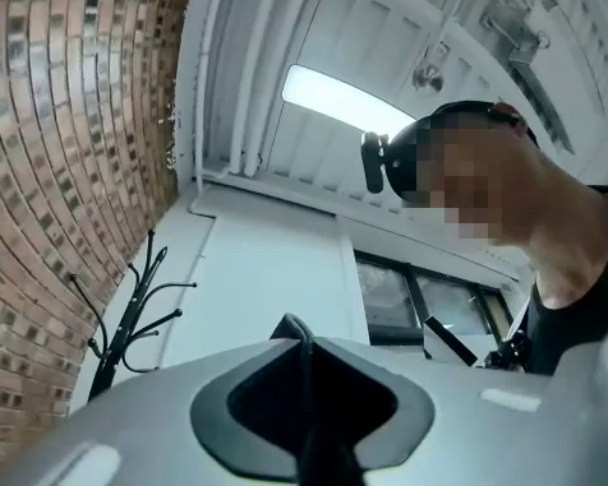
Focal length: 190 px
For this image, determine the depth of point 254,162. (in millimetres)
1292
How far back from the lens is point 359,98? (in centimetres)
83.6
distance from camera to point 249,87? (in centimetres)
91.4
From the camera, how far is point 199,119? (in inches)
36.2
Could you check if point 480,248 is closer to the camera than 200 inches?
Yes.
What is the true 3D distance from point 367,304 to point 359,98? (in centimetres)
153.4
